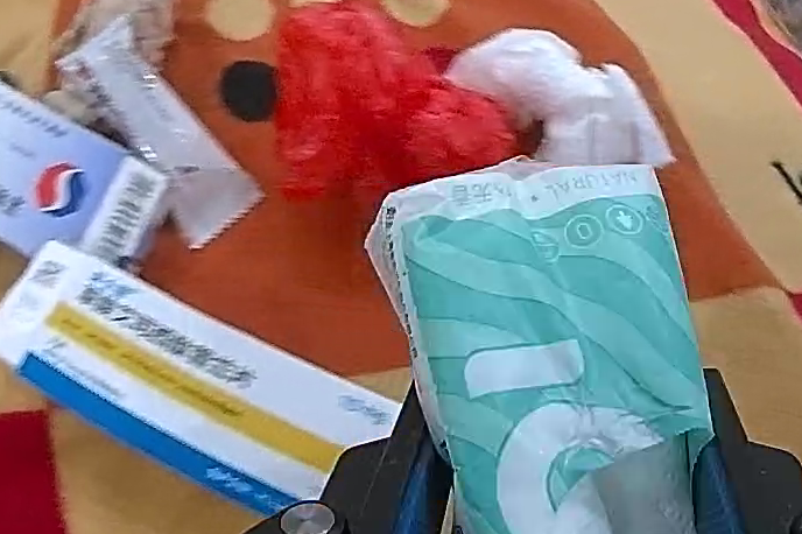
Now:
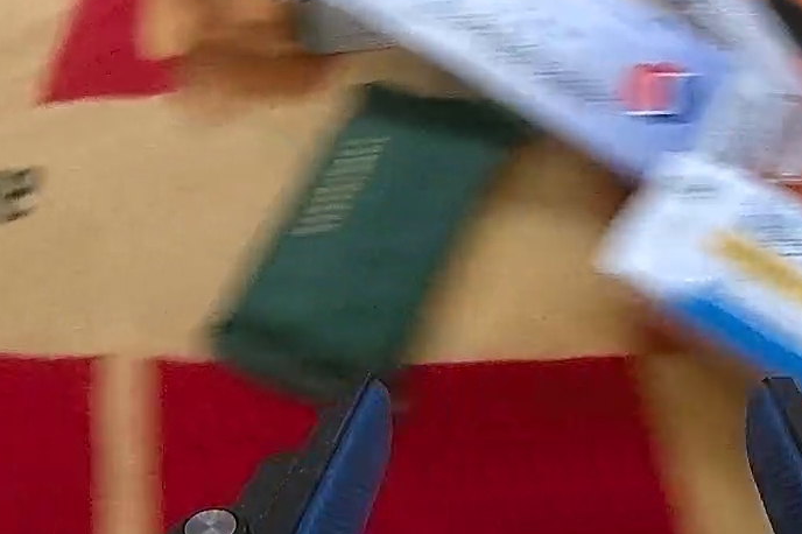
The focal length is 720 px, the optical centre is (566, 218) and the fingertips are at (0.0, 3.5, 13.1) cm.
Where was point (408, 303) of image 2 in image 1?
out of view
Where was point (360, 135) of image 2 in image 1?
out of view
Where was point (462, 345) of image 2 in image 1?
out of view
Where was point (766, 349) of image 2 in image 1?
[87, 401]
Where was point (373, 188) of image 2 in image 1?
out of view
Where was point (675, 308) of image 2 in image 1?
[19, 374]
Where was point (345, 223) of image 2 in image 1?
out of view
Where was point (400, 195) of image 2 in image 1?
out of view
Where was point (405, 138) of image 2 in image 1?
out of view
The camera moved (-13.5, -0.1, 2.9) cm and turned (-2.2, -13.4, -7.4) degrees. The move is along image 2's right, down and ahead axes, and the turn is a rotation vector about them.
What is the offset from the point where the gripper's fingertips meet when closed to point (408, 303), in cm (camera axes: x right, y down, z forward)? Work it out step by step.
In image 1: out of view, so can't triangulate
Estimated depth ≈ 16.3 cm
Right of the camera = (x - centre x) × depth / focal length = (408 - 566) × 16.3 / 720 = -3.6 cm
Down from the camera = (y - centre y) × depth / focal length = (303 - 218) × 16.3 / 720 = 1.9 cm
From the fingertips = (right, down, depth) - fingertips = (-3.6, 1.9, 16.3) - (0.0, 3.5, 13.1) = (-3.6, -1.6, 3.2) cm
Between the fingers? no
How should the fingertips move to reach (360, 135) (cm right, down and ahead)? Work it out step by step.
In image 1: out of view, so can't triangulate
Estimated depth ≈ 18.5 cm
Right of the camera ≈ -5.5 cm
Down from the camera ≈ -2.2 cm
From the fingertips = (right, down, depth) - fingertips = (-5.5, -2.2, 18.5) - (0.0, 3.5, 13.1) = (-5.5, -5.7, 5.4) cm
Between the fingers? no
